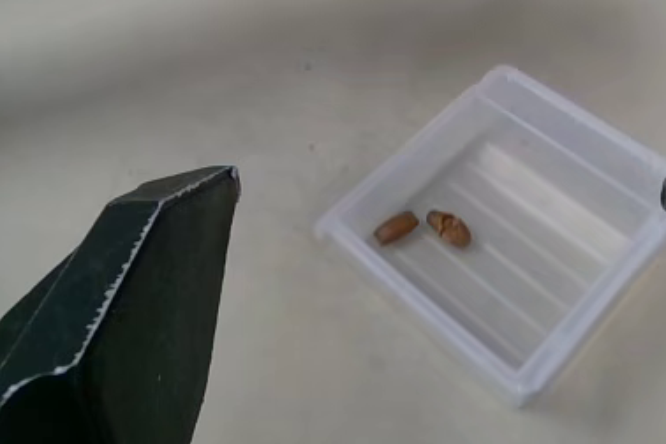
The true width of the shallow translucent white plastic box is 102 mm.
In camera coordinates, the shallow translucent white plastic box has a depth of 284 mm.
